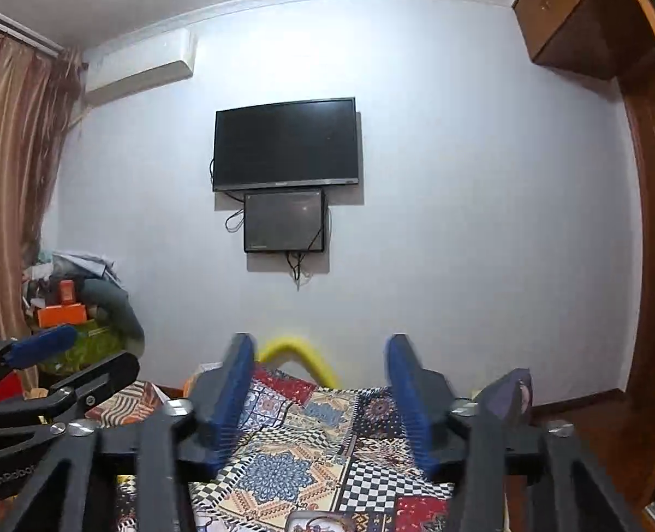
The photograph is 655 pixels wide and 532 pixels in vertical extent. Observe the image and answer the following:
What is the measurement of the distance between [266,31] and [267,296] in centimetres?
151.0

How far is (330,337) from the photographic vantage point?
1.637 meters

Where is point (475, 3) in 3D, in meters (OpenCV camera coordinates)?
(0.918, -1.583, 1.431)

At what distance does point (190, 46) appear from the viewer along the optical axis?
157.2cm

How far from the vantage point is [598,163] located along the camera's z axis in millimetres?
1411

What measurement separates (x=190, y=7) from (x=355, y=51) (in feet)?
3.823

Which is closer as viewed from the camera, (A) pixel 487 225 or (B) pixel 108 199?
(A) pixel 487 225

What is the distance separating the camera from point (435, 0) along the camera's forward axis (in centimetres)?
146.0

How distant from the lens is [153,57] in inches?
60.23

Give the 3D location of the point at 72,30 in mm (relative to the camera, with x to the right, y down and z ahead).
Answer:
(-1816, -1691, 1427)

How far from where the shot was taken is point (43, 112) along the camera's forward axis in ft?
4.744

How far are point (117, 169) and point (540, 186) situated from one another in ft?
7.942

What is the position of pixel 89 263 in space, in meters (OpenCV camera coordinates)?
(-1.323, -0.007, 1.546)

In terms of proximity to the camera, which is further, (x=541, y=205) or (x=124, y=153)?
(x=124, y=153)

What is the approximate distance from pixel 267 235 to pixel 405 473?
123.1cm

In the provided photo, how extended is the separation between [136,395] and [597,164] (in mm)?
2542

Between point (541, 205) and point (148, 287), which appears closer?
point (541, 205)

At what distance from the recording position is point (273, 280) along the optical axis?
165.3 cm

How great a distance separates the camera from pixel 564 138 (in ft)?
4.700

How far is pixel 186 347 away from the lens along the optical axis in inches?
68.07

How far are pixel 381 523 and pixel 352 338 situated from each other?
4.082 ft
